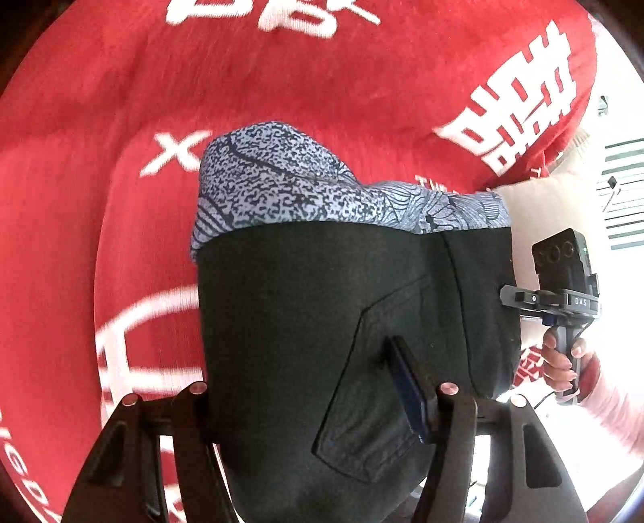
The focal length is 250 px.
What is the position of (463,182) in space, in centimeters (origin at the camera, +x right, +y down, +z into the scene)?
(28.5, -18.8, 42.8)

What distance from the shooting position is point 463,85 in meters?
0.196

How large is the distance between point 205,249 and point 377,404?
0.294 feet

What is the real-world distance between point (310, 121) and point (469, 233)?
0.205 metres

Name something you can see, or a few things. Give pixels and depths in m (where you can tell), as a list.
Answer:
- cream cushion (535, 209)
- blue-grey patterned band (281, 181)
- back pocket (374, 402): 0.091 m
- red plush blanket (100, 200)

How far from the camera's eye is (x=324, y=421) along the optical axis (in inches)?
3.03

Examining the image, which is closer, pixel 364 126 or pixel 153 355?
pixel 153 355

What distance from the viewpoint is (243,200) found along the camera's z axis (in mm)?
71

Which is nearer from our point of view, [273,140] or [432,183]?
[273,140]

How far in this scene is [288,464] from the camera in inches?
2.67

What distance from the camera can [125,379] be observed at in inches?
5.33

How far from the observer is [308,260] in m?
0.077

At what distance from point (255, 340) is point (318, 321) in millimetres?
20

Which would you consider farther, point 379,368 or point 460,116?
point 460,116

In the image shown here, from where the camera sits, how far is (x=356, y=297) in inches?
3.42

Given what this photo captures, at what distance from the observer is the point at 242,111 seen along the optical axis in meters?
0.207

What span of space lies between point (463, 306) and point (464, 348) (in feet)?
0.101

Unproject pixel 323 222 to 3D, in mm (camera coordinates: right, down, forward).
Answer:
(0, -17, 80)
